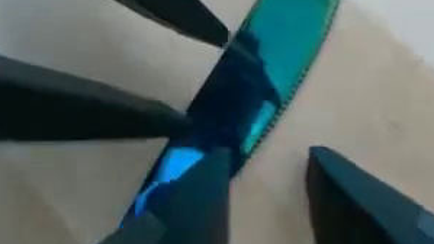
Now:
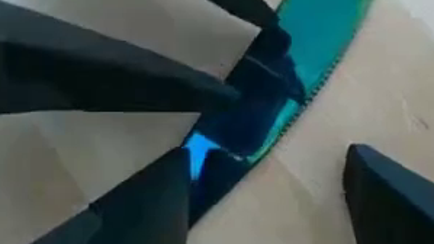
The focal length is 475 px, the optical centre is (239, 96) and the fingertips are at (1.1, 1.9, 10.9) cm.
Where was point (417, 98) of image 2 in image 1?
[385, 100]
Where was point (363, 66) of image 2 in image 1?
[333, 70]
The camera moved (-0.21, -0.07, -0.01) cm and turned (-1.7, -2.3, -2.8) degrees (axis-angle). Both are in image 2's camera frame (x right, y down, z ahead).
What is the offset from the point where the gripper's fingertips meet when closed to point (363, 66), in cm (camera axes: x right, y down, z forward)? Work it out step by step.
In image 1: (333, 70)
Lens distortion: small
Corrected for the turn = (333, 70) rotated by (1.7, 2.3, 2.8) degrees = (355, 61)
Parallax in x = 355 - 363 = -8 px, too small to triangulate
Estimated depth ~ 11.5 cm
Right of the camera = (x - centre x) * depth / focal length = (363 - 239) * 11.5 / 475 = 3.0 cm
Down from the camera = (y - centre y) * depth / focal length = (66 - 96) * 11.5 / 475 = -0.7 cm
From the fingertips = (right, down, depth) - fingertips = (3.0, -0.7, 11.5) - (1.1, 1.9, 10.9) = (1.9, -2.6, 0.6) cm
Is that point where the fingertips would close? no
